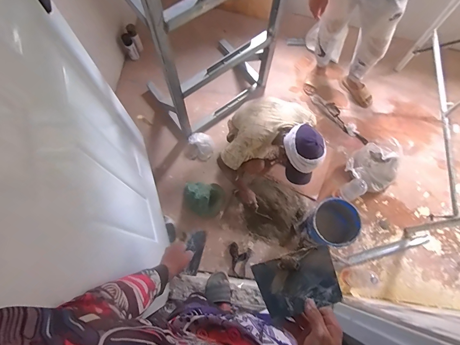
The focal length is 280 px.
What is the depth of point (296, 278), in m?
0.48
